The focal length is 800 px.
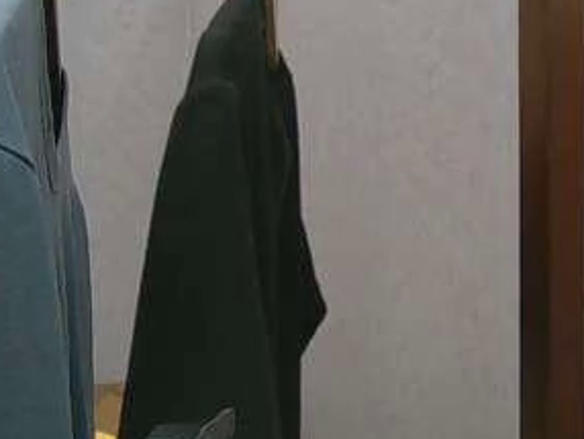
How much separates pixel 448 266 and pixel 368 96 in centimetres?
46.6

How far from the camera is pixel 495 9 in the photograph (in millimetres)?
1579

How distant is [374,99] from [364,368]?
619 mm

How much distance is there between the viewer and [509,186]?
1431 millimetres

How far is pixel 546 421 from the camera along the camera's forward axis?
54.2 cm

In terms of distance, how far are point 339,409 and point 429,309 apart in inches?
14.79

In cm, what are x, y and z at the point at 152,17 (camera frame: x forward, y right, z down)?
(244.3, -40.5, -59.7)

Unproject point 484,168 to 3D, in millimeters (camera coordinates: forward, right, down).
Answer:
(1572, 388, -103)

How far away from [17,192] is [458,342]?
4.656 feet

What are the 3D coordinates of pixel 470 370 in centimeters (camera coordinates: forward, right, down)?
(157.0, 36.0, 30.4)

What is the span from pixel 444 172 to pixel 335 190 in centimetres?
34.4

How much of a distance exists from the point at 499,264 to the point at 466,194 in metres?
0.166

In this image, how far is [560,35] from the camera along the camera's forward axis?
56.0 centimetres

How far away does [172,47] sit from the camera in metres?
2.482

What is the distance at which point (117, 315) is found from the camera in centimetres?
230.7

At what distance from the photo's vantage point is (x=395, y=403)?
1.732 metres

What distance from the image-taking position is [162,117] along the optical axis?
7.944 ft

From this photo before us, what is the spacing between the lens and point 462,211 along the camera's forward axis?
1614 millimetres
